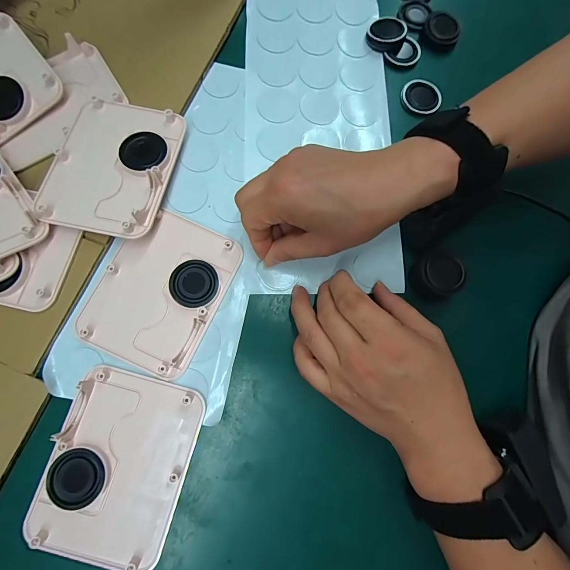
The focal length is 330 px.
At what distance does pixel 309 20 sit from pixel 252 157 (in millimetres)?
174

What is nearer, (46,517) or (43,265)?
(46,517)

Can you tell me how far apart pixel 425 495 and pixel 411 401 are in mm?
67

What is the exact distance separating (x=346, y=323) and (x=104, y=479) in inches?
8.08

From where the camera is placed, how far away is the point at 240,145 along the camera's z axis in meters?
0.31

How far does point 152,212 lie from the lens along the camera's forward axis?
27.1 cm

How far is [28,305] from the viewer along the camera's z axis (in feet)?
0.85

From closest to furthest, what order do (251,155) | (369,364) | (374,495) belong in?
(369,364)
(374,495)
(251,155)

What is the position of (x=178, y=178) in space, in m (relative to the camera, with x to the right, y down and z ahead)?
(-0.096, -0.097, 0.299)

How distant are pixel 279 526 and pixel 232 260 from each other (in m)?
0.21

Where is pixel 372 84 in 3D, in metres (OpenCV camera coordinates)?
(0.089, -0.203, 0.335)

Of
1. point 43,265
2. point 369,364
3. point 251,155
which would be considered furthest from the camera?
point 251,155

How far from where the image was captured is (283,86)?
1.081 feet

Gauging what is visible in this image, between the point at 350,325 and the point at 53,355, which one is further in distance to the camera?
the point at 53,355

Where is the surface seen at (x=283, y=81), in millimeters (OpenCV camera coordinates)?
(-2, -204, 330)

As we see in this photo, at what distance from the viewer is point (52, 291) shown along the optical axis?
0.26 m

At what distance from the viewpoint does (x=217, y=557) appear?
0.785ft

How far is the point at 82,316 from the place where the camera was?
26.4cm

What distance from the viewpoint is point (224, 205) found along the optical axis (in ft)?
0.98

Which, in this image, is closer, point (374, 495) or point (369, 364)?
point (369, 364)

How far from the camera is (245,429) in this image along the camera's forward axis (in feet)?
0.84

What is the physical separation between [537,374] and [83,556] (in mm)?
365

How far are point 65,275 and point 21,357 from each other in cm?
6.9
